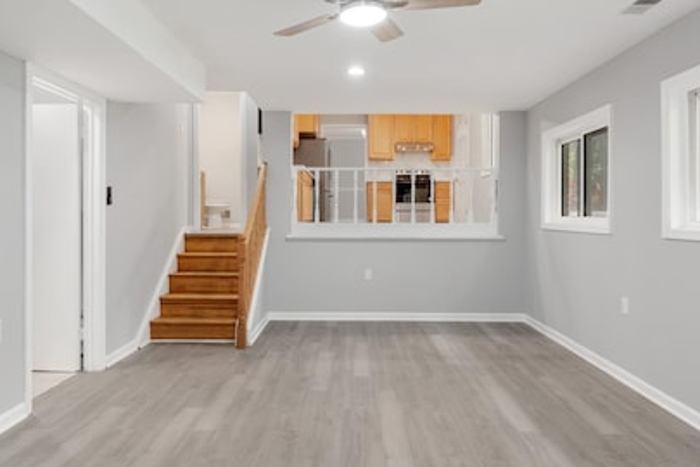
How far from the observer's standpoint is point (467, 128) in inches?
310

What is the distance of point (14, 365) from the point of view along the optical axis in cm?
307

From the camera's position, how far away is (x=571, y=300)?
476cm

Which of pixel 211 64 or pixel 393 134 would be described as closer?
pixel 211 64

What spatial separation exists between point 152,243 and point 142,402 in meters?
1.96

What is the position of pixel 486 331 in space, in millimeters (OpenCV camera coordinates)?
(1381, 980, 5495)

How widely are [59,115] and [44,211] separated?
0.71 meters

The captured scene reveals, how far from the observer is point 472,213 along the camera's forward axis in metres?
6.76

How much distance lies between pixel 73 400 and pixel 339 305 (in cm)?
310

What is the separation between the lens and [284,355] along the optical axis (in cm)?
455

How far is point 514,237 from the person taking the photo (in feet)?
19.7

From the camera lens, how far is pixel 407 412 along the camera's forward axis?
3.21 meters

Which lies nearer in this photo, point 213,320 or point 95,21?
point 95,21

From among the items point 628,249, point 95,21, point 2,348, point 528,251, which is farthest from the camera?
point 528,251

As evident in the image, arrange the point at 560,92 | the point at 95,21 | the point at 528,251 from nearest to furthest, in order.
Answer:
the point at 95,21 < the point at 560,92 < the point at 528,251

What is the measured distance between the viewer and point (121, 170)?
4.40 meters

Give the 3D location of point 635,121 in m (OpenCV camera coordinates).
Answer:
(1.95, -0.76, 3.66)

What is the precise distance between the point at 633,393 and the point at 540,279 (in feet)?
6.84

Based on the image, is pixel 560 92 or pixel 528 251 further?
pixel 528 251

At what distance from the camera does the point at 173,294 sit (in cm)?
518

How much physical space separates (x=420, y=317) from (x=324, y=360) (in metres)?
1.94

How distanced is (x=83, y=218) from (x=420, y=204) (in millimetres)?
4415

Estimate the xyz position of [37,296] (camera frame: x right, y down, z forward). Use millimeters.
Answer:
(-2292, 458, 4008)
